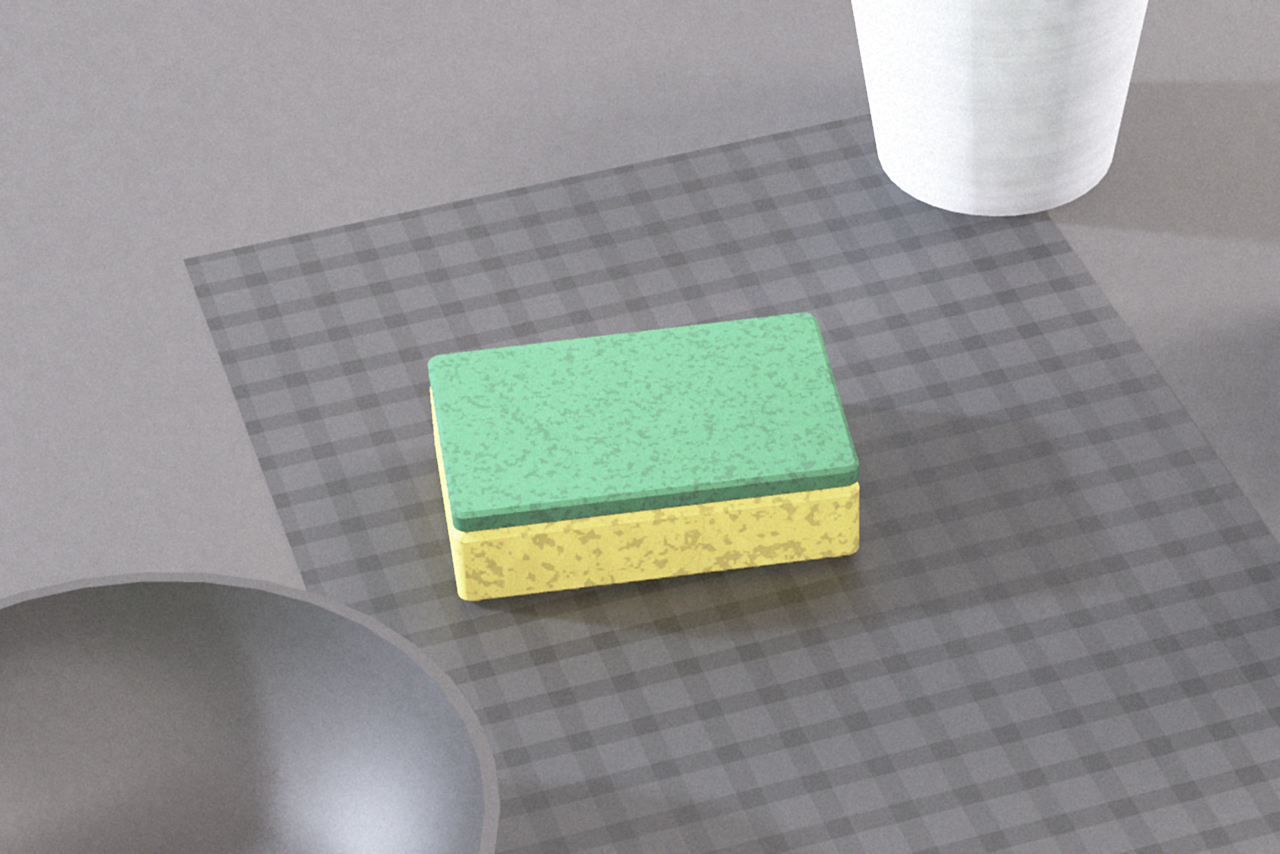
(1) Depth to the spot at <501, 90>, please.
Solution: 101.0 centimeters
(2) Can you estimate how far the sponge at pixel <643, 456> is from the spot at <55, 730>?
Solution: 14.6 centimeters
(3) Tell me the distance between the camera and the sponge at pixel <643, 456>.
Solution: 84.2 centimeters
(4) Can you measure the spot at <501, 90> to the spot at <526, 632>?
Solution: 22.0 centimeters
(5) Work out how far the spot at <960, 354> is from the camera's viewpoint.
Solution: 91.1 centimeters
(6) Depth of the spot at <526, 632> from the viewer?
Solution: 83.9 centimeters
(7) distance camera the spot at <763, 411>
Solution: 85.3 centimeters
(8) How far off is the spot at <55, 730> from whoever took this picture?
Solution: 79.4 centimeters
